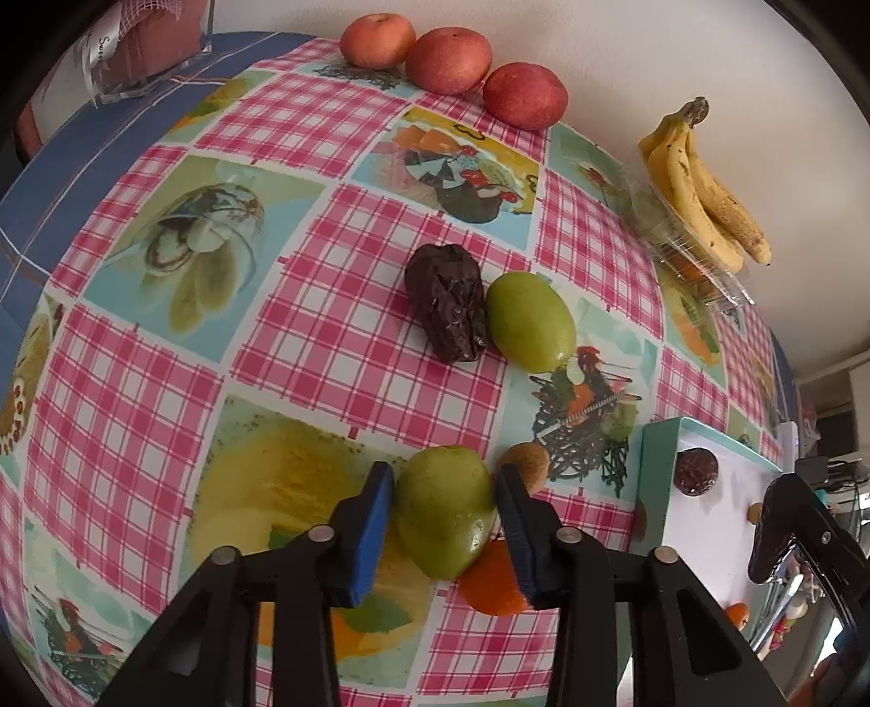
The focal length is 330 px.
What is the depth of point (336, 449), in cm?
13.0
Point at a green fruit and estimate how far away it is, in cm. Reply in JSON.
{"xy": [530, 322], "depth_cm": 13.7}
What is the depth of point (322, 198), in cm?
15.2
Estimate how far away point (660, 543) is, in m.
0.137
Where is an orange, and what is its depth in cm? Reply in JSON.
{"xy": [488, 585], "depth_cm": 10.7}
